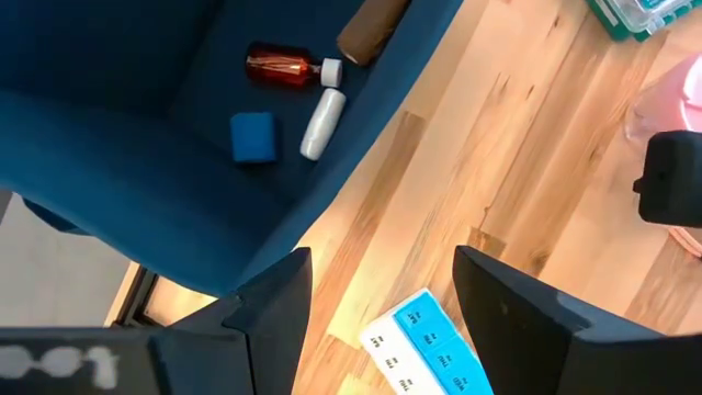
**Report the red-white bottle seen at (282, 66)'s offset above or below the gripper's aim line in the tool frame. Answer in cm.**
You'd move 6.1 cm up.

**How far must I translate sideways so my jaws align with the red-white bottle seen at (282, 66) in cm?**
9.1 cm to the left or so.

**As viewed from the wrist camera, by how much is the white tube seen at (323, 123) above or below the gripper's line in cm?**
Moving 0.2 cm up aligns it.

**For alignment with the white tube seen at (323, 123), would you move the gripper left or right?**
From what I can see, left.

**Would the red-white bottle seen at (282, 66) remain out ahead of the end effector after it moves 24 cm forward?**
yep

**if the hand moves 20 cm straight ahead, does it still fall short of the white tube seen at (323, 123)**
yep

